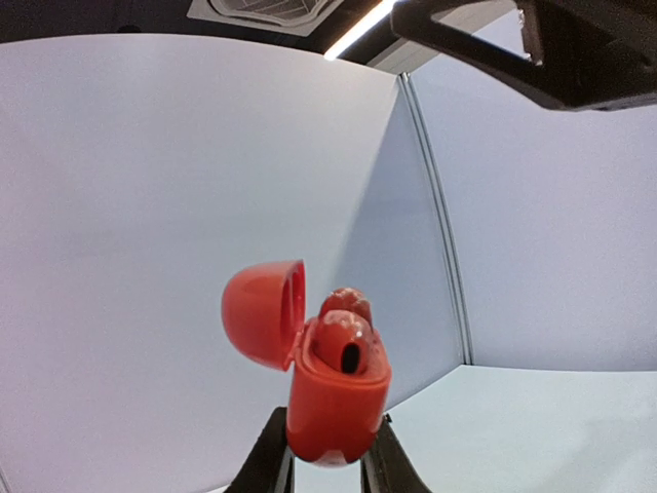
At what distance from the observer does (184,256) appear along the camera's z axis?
1.957ft

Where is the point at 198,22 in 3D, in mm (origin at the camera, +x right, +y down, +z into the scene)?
(-873, -1502, 1962)

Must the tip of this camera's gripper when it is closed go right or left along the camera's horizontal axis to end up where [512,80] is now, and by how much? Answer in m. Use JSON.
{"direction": "right", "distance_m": 0.066}

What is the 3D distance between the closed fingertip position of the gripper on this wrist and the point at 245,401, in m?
0.593

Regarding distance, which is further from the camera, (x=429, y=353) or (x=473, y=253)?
(x=473, y=253)

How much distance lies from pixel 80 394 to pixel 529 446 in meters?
0.773

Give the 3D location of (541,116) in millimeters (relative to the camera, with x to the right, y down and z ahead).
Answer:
(538, -311, 719)

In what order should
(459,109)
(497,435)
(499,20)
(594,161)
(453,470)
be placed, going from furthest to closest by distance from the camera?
(459,109), (499,20), (594,161), (497,435), (453,470)

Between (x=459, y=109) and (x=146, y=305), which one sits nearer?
(x=146, y=305)

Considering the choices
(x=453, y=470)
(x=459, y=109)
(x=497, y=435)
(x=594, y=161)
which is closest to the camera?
(x=453, y=470)

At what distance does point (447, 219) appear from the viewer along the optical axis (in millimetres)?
1017

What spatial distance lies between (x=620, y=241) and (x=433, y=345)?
0.567m

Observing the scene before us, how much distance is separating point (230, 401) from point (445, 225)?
30.29 inches

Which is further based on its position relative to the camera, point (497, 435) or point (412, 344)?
point (412, 344)

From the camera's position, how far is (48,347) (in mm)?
436

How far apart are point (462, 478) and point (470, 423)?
0.606 feet

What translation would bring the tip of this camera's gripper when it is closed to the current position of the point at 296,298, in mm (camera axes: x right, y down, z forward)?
(-8, -38, -2)

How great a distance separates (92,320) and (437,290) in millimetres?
860

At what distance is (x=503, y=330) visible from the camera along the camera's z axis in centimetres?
89.6

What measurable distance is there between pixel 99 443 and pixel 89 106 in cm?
61.1

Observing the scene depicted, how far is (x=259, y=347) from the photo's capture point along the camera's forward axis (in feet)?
0.263

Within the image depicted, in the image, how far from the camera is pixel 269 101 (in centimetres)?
74.5

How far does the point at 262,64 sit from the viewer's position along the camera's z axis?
748 mm

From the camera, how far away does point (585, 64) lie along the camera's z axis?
9.1cm

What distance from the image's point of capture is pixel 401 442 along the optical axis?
0.611 m

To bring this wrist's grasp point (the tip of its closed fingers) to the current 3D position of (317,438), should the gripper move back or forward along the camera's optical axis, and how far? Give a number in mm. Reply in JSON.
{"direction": "back", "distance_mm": 26}

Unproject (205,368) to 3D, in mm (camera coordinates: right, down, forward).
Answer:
(-218, 231, 580)
